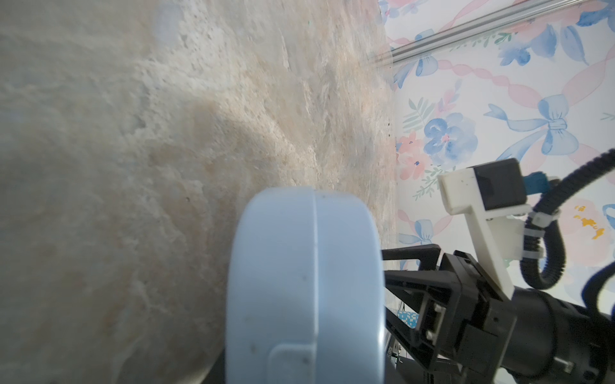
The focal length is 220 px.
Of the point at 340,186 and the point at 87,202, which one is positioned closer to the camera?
the point at 87,202

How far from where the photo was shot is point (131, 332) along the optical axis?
0.072 m

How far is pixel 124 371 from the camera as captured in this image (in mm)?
70

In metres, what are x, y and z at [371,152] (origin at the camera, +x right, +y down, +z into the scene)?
(0.123, -0.072, 0.387)

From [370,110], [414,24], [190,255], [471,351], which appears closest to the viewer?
[190,255]

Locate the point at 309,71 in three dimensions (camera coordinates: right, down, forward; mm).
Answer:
(6, -104, 192)

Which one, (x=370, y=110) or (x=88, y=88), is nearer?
(x=88, y=88)

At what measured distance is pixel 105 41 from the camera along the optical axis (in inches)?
2.77

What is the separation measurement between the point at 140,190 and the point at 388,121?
592 mm

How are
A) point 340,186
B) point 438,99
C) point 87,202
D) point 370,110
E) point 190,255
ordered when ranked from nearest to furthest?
1. point 87,202
2. point 190,255
3. point 340,186
4. point 370,110
5. point 438,99

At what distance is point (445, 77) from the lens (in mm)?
675

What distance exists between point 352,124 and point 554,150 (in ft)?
2.032

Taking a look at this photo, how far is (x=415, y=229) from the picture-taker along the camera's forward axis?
0.687 meters

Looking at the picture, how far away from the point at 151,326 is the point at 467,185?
0.647 feet

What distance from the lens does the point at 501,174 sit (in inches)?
5.82

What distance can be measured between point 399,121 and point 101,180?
802 millimetres

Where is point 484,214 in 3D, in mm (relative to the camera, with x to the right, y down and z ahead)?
(128, 13, 152)

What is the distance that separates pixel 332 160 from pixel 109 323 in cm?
19.8

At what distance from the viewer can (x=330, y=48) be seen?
238 mm

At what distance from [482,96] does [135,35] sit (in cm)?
82.9

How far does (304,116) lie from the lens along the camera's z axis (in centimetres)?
18.0

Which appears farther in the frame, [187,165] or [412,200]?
[412,200]

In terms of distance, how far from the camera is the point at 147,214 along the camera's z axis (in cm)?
7.9
